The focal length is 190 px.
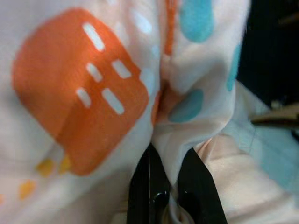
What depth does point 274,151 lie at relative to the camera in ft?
2.89

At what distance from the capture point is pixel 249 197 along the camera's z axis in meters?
0.10

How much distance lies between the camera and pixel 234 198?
89mm

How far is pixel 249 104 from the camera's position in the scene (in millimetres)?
973
